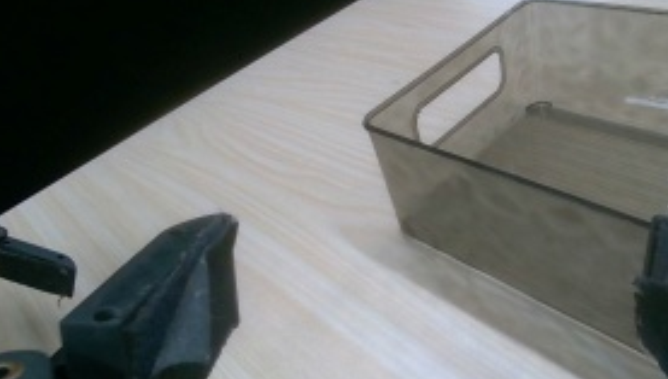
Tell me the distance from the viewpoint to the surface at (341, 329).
0.267 m

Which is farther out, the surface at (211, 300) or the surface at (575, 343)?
the surface at (575, 343)

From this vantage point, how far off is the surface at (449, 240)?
0.268 m

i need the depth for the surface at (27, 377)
0.064 m

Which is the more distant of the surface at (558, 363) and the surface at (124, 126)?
the surface at (124, 126)

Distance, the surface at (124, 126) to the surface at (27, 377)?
1.082 m

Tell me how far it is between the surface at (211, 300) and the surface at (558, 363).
0.183 m

